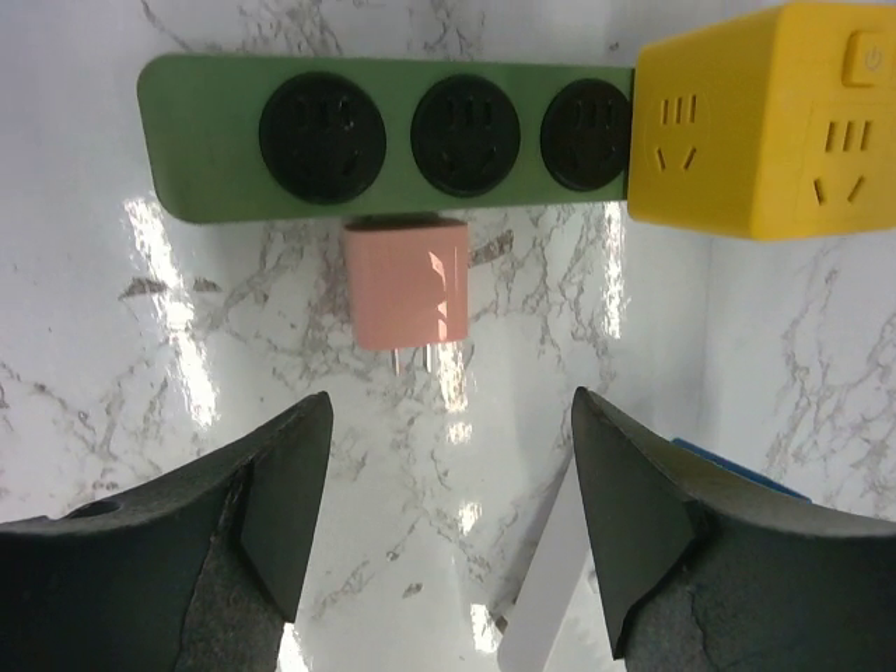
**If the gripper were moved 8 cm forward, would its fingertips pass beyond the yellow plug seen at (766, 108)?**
yes

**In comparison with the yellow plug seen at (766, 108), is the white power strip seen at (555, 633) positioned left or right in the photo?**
left

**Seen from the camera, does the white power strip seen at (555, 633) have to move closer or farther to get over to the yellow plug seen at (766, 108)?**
closer

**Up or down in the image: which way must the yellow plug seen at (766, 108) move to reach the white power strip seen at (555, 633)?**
down

